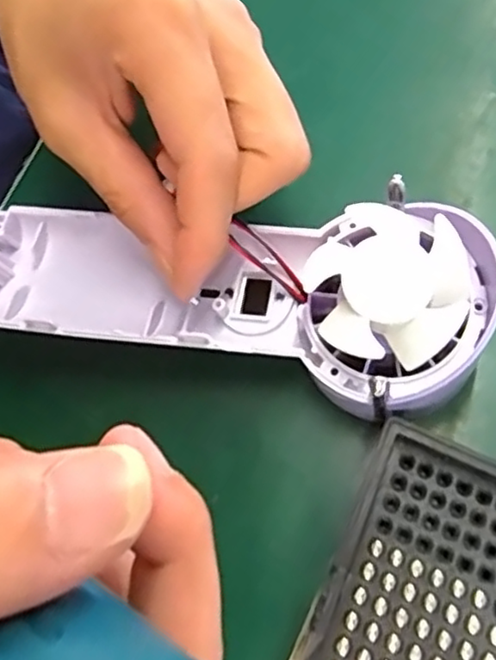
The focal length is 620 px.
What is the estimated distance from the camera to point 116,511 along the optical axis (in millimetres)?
112

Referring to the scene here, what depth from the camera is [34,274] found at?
23.6 cm

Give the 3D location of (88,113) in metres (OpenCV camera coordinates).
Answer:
(-0.050, -0.068, 0.192)

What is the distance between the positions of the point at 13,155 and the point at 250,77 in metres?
0.19

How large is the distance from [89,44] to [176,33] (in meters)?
0.03

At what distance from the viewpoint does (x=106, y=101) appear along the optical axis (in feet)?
0.62

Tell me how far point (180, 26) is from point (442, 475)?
0.15 m

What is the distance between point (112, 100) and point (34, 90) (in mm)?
28

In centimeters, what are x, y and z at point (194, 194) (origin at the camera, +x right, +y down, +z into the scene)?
(-1.5, -3.9, 17.5)

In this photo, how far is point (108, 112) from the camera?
193mm

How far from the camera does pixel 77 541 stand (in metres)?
0.11

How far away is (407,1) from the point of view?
335 millimetres

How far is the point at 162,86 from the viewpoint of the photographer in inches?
6.53

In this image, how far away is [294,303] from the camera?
210 mm

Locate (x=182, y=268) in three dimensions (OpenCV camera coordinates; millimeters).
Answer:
(-18, -20, 189)

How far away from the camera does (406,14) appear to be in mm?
342
